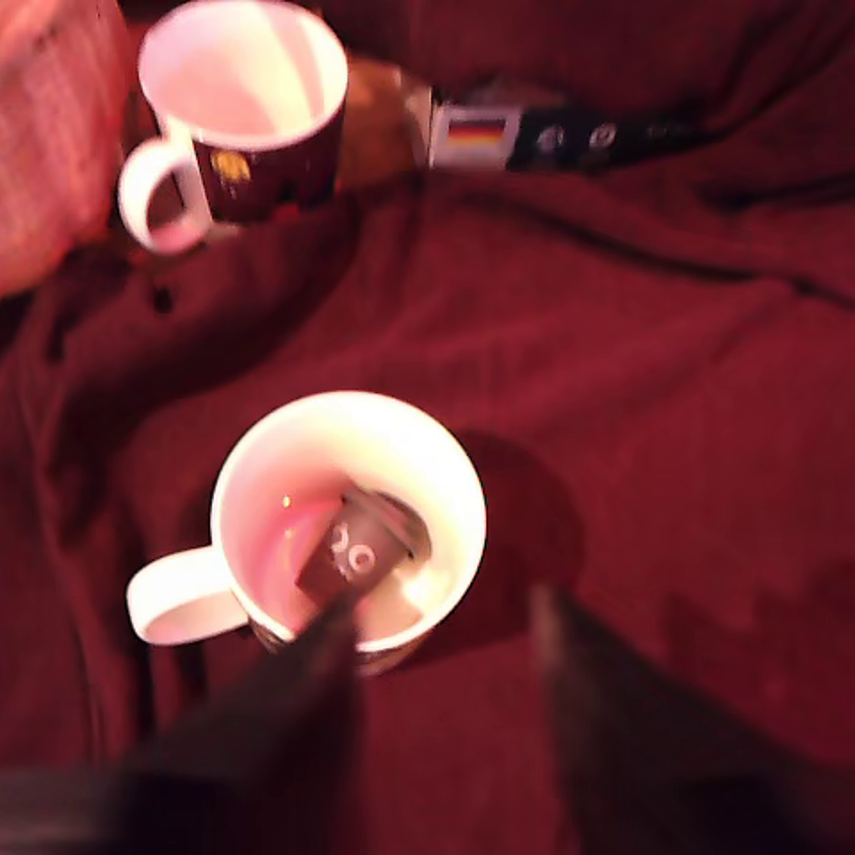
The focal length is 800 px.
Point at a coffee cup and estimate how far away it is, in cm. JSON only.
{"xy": [241, 75], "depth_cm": 35.8}
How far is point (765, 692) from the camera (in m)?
0.310
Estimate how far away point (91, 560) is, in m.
0.293
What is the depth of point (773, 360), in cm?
38.0
